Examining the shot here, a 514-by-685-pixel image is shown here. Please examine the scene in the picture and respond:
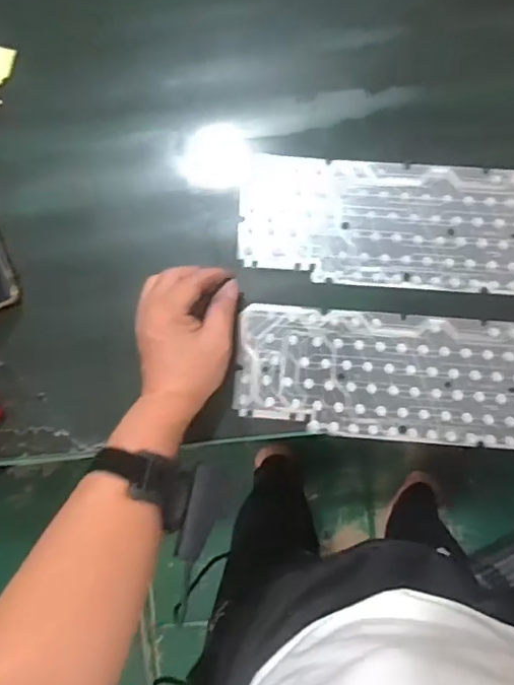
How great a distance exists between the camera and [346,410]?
1.703 ft

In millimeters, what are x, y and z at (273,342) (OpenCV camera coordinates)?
(15, -1, 521)

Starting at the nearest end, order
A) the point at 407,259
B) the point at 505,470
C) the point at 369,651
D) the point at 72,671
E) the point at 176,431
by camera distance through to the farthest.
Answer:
the point at 72,671 → the point at 369,651 → the point at 176,431 → the point at 407,259 → the point at 505,470

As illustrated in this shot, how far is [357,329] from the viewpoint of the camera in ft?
1.68

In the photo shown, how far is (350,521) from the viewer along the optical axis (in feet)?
4.09

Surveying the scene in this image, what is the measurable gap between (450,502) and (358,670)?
101.9 cm

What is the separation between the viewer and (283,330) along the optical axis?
0.52 m

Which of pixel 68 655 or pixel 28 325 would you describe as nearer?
pixel 68 655

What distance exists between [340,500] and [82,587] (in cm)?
98.7

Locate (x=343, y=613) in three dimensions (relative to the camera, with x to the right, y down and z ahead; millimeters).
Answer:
(65, 201, 453)

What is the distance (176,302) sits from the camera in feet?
1.52

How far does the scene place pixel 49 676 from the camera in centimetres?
33.1

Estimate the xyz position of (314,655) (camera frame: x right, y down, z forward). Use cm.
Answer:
(3.8, 20.5, 40.2)

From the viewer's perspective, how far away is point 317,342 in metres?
0.52

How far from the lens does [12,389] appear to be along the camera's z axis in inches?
20.94

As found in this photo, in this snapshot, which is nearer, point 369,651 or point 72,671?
point 72,671

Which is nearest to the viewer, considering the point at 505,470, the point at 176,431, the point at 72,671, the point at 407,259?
the point at 72,671

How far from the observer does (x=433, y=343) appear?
0.51m

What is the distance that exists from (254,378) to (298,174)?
0.613 feet

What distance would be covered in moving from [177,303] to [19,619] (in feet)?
0.75

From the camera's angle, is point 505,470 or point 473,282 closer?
point 473,282

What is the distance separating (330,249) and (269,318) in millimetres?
82

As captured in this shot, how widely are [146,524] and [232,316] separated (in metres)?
0.17
